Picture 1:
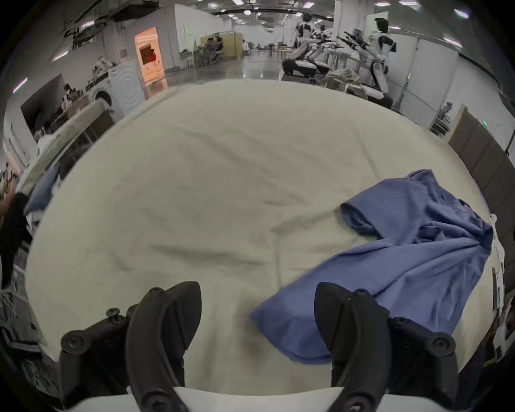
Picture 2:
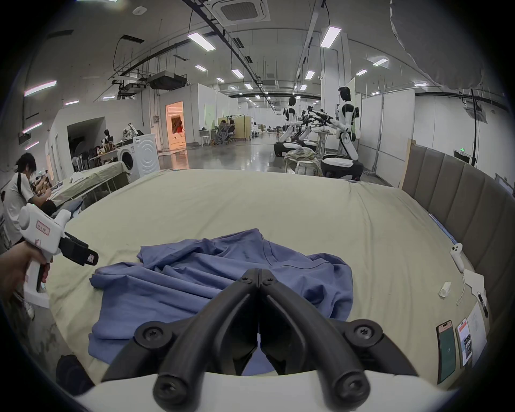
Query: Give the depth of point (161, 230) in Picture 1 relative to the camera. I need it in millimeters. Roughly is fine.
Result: 185
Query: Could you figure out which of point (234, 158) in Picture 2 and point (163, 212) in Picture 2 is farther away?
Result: point (234, 158) in Picture 2
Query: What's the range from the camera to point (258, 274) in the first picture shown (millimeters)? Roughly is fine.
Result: 157
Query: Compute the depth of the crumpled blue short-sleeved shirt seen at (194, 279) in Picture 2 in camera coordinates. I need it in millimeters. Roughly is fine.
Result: 260
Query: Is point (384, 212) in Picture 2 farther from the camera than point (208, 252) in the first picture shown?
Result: yes
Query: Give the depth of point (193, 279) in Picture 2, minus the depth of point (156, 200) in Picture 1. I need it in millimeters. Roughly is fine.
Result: 44
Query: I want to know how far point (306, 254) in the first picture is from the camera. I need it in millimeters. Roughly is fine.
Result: 169
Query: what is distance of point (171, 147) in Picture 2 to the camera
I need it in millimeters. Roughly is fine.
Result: 6214
